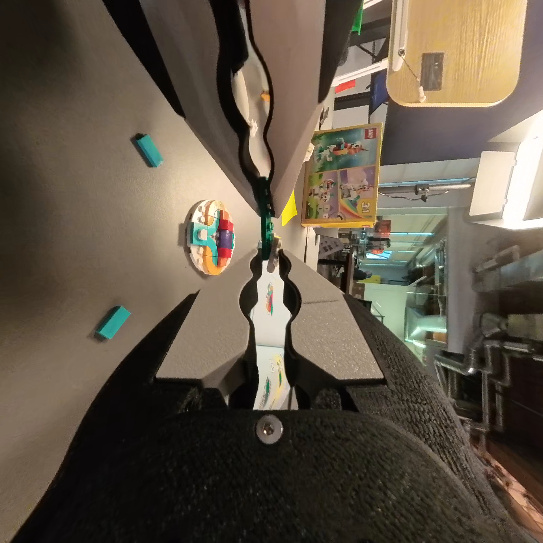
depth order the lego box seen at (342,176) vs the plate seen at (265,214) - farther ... the lego box
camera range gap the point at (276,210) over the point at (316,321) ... 2.0 inches
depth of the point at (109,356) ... 4.8 inches
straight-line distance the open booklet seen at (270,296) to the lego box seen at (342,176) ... 11.4 inches
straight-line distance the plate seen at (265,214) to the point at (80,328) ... 4.3 inches
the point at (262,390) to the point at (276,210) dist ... 8.9 inches
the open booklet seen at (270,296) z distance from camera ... 12.8 inches
